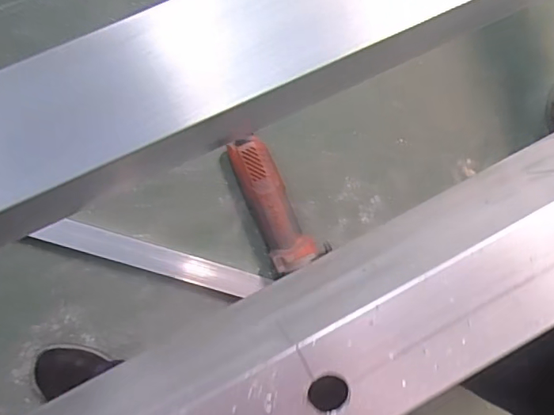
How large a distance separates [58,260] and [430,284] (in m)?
0.736

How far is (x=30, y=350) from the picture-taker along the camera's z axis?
2.800 ft

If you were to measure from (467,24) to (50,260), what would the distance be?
0.807 meters

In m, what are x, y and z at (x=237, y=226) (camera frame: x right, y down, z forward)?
(-0.066, 0.031, 0.889)

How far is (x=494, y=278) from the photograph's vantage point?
237 mm

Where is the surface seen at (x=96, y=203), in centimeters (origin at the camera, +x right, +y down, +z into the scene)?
(-28.6, -0.6, 84.5)

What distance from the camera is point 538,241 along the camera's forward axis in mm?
239

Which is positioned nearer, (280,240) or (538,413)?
(538,413)

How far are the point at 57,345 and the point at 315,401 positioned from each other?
2.347 feet

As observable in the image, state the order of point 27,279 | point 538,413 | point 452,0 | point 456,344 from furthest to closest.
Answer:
point 452,0 → point 27,279 → point 538,413 → point 456,344

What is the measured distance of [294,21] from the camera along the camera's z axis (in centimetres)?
101.9

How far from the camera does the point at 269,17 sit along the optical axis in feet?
3.264

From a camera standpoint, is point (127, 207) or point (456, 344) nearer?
point (456, 344)

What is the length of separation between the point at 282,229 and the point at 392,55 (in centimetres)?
35.1

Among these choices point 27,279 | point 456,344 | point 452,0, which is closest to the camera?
point 456,344

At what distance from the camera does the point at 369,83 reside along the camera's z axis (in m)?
0.894

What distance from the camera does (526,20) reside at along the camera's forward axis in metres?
0.954

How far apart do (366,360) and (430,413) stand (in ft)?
2.649

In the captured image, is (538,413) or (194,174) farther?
(194,174)

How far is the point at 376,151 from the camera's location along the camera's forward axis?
0.911 meters

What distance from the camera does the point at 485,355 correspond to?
0.236 m

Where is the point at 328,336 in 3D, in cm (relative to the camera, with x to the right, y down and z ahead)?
(2.2, 5.4, 22.5)

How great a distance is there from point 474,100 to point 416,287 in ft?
2.683
